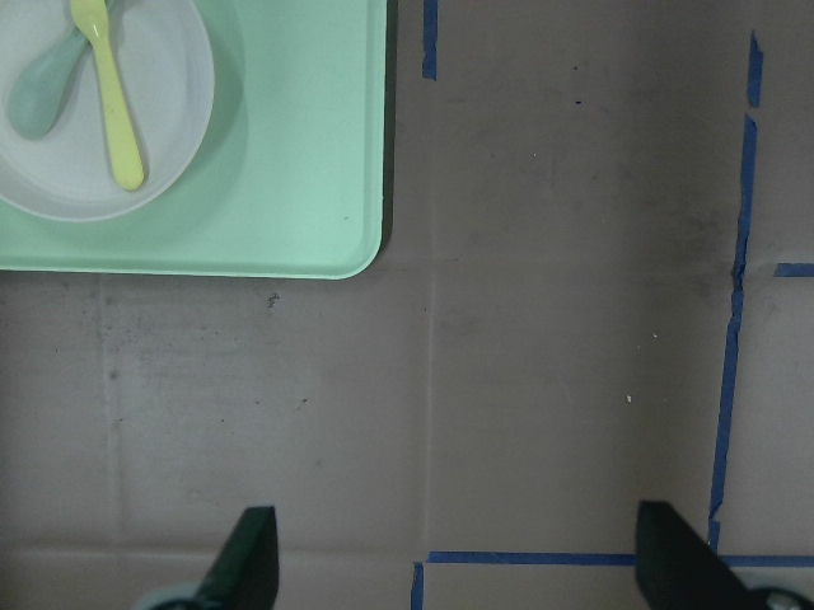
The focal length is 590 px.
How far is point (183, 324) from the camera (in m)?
0.450
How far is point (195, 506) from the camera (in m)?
0.469
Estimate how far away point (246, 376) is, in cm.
45.5
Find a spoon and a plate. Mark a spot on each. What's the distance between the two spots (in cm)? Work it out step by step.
Spoon: at (38, 95), depth ≈ 42.1 cm
Plate: at (55, 177), depth ≈ 43.3 cm
Offset across the image ≈ 5.6 cm
Depth offset = 43.3 - 42.1 = 1.2 cm
Straight-line distance = √(offset across the image² + depth offset²) = √(5.6² + 1.2²) = 5.7 cm
